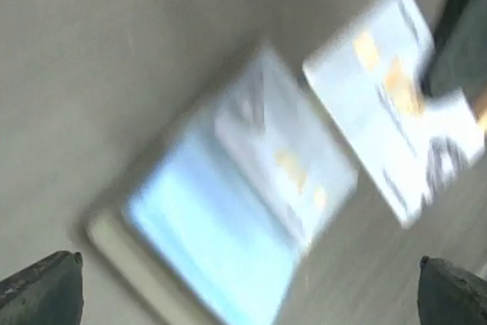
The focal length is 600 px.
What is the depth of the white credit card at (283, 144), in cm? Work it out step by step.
Actual size ≈ 9.5 cm
Edge pixels: (236, 81), (335, 214)
Size in pixels = √((335 - 236)² + (214 - 81)²) = 166 px
Depth = focal length × actual size / size in pixels = 600 × 9.5 / 166 = 34.3 cm
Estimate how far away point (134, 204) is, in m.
0.268
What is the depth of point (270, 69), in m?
0.327
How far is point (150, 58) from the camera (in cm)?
29.5
